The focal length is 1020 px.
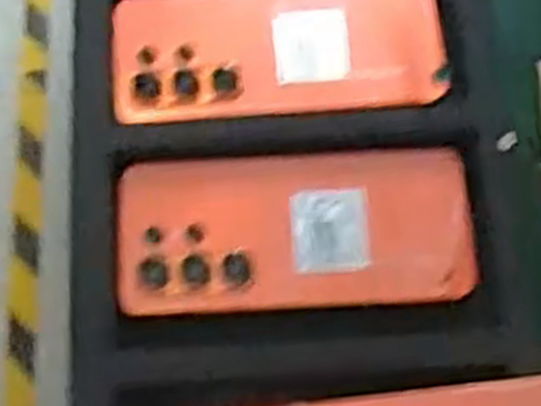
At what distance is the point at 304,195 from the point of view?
0.512m

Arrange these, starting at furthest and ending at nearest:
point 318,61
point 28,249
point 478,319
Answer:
point 28,249
point 318,61
point 478,319

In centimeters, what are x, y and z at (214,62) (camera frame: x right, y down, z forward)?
(-3.0, -7.5, 54.1)

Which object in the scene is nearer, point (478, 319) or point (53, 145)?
point (478, 319)

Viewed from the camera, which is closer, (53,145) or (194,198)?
(194,198)

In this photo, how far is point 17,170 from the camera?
1608 millimetres

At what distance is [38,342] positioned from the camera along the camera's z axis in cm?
145.9

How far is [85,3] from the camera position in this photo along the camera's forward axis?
0.561m

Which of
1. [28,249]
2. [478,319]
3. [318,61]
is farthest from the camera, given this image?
[28,249]

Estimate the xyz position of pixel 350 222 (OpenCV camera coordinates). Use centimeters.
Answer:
(4.0, 0.9, 50.8)

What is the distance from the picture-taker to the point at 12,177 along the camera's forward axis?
1.604 m

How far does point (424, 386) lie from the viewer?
0.468 m

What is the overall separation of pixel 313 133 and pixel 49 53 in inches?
49.92

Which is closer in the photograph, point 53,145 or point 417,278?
point 417,278

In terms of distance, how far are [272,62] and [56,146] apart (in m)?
1.148

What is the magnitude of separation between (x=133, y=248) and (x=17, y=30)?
4.322ft

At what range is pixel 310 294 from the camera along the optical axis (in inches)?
19.54

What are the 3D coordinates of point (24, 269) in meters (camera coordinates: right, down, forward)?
(-0.368, 0.100, 1.527)

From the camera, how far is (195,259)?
50.2 cm

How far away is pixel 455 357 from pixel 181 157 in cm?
16.9

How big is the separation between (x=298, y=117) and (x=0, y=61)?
1265 mm

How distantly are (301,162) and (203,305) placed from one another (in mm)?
88

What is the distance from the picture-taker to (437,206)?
0.510 metres
